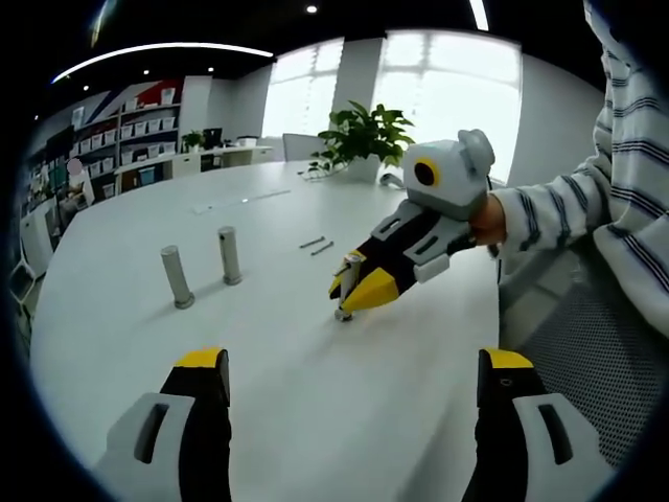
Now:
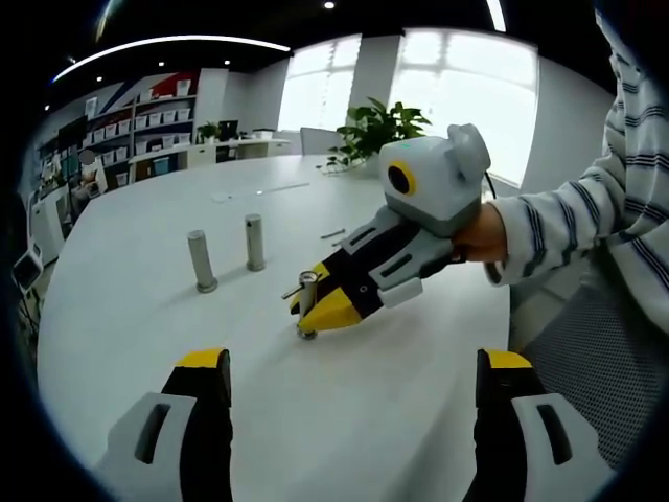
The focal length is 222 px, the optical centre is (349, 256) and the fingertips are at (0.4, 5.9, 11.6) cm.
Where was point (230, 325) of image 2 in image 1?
[210, 338]
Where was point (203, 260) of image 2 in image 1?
[178, 276]
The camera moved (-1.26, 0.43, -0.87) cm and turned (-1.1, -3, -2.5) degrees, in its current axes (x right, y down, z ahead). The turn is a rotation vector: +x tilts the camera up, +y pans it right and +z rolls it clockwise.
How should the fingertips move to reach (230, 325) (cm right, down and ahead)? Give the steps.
In image 1: (210, 338)
Lens distortion: too large to triangulate
Depth by eye ≈ 17.5 cm
Right of the camera ≈ -10.9 cm
Down from the camera ≈ 6.4 cm
Offset = (right, down, depth) − fingertips = (-10.9, 6.4, 17.5) − (0.4, 5.9, 11.6) = (-11.3, 0.5, 5.9) cm
Would the fingertips close on that exact spot? no
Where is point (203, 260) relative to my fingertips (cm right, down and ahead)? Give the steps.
In image 1: (178, 276)
Lens distortion: too large to triangulate
Depth by eye ≈ 18.8 cm
Right of the camera ≈ -14.7 cm
Down from the camera ≈ 0.5 cm
Offset = (right, down, depth) − fingertips = (-14.7, 0.5, 18.8) − (0.4, 5.9, 11.6) = (-15.1, -5.4, 7.2) cm
Would the fingertips close on that exact spot? no
